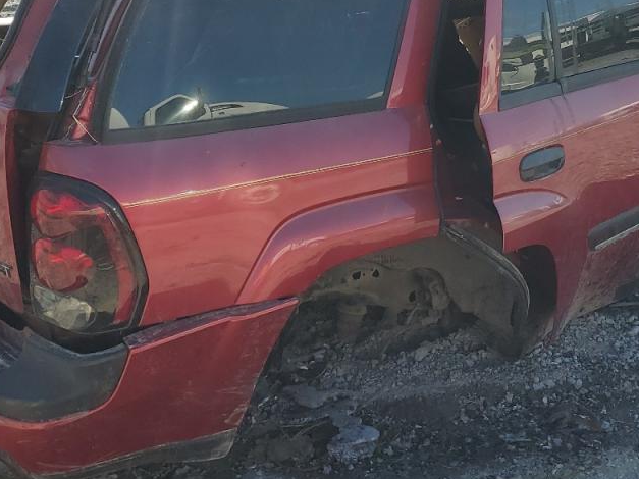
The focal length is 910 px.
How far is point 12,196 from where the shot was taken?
2.29 m

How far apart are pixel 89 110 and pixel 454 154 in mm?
1053

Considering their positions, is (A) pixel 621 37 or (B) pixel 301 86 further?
(A) pixel 621 37

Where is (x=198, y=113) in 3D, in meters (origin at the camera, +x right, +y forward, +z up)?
(-0.30, 2.28, 0.32)

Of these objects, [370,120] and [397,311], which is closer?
[370,120]

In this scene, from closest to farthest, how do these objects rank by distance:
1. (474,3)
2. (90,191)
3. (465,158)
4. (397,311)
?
(90,191) < (465,158) < (397,311) < (474,3)

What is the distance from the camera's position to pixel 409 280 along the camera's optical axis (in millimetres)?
2951

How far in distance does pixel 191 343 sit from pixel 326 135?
63 centimetres

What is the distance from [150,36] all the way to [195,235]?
0.51 meters

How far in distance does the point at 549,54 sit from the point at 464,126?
0.38 meters

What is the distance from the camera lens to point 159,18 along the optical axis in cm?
226

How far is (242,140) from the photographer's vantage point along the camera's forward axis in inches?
90.3

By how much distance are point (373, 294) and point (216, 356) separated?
0.63 m

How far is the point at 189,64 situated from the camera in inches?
89.8

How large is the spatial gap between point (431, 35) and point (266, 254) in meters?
0.80

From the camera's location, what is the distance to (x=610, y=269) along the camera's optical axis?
3208 millimetres

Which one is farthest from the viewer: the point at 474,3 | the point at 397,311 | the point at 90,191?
the point at 474,3

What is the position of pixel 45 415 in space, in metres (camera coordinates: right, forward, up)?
(-0.66, 2.30, -0.42)

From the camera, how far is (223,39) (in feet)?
7.63

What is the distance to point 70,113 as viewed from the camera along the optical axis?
223cm

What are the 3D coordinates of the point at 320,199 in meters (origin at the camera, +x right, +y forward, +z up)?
(0.00, 2.40, 0.11)

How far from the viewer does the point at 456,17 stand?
3.61 meters

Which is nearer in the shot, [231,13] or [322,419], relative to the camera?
[231,13]
